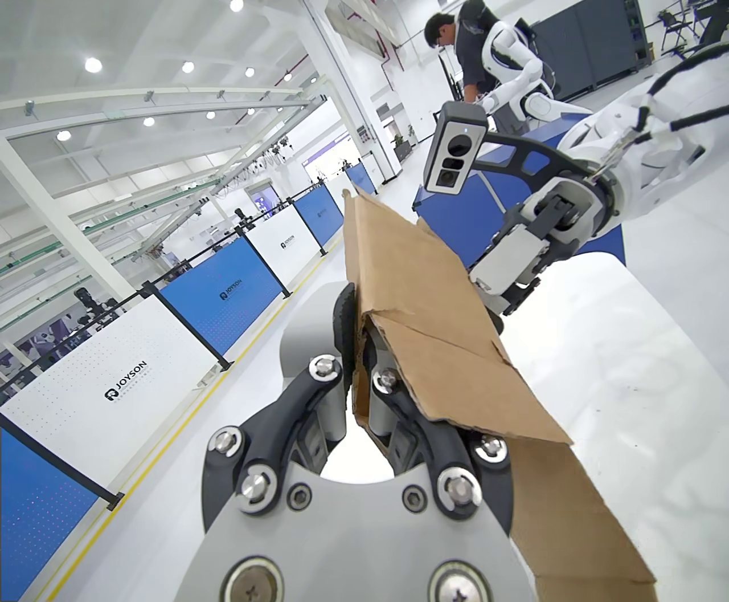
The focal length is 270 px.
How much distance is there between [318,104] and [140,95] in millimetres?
4673

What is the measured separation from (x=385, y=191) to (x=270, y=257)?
3900 mm

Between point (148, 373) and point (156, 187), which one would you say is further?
point (156, 187)

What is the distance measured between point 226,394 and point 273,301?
1.64 metres

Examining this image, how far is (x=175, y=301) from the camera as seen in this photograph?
106.65 inches

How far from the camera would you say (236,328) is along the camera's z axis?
10.400ft

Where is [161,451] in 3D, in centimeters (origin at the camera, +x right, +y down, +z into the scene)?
(-162.6, 119.8, 220.0)

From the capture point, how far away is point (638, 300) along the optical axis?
0.42m

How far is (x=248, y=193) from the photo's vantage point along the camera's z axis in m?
8.05

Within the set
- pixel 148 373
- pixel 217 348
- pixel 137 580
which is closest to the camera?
pixel 137 580

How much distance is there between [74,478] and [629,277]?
302.2 cm

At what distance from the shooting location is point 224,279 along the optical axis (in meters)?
3.23

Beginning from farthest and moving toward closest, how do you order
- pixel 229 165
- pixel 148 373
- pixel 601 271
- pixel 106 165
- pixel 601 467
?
pixel 229 165 → pixel 106 165 → pixel 148 373 → pixel 601 271 → pixel 601 467

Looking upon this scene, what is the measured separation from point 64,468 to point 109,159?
6455mm

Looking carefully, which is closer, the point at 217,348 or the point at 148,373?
the point at 148,373

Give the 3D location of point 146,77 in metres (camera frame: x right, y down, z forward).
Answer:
(-3.981, -4.403, 4.778)

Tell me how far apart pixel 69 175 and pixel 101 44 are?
8.124 ft

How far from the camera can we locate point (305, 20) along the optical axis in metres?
6.27

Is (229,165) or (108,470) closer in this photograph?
(108,470)

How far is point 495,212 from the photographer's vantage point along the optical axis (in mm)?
955

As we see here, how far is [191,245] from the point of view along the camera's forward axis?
8065mm

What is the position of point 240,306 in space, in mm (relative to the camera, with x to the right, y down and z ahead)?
(-1393, -24, 3308)

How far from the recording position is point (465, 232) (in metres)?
1.02
